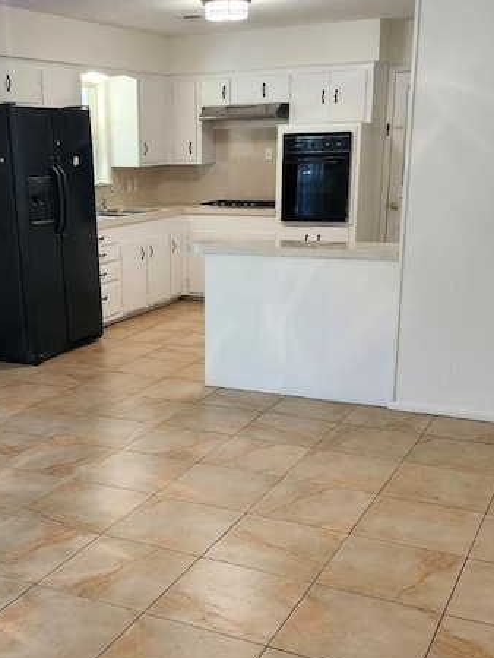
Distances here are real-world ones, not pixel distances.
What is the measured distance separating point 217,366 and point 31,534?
217 centimetres

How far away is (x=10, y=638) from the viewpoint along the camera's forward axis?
239cm

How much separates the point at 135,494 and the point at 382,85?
495 centimetres

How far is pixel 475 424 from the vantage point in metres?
4.43

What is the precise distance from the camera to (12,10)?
5830 mm

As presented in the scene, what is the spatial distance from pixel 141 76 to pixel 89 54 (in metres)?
0.81

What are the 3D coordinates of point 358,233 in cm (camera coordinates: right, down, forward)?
(95, -82, 721)

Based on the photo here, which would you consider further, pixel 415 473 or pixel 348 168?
pixel 348 168

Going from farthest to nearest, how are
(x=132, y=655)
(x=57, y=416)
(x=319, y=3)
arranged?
(x=319, y=3) → (x=57, y=416) → (x=132, y=655)

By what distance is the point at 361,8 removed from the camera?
6259 millimetres

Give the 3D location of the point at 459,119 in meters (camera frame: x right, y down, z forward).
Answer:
(1.05, -1.04, 4.26)

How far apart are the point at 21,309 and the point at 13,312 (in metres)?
0.07

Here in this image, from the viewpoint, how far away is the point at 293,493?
350 centimetres

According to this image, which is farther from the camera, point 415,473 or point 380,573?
point 415,473

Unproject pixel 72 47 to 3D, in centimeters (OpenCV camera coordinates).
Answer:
(-138, -220, 644)

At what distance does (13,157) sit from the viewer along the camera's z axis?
532 centimetres

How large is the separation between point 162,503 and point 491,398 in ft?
6.59

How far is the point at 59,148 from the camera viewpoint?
223 inches

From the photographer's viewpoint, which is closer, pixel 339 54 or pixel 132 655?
pixel 132 655

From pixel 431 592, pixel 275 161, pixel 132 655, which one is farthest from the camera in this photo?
pixel 275 161

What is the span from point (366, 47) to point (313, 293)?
3.12 meters

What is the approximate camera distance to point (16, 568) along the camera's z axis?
2814 millimetres

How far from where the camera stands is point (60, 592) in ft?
8.71
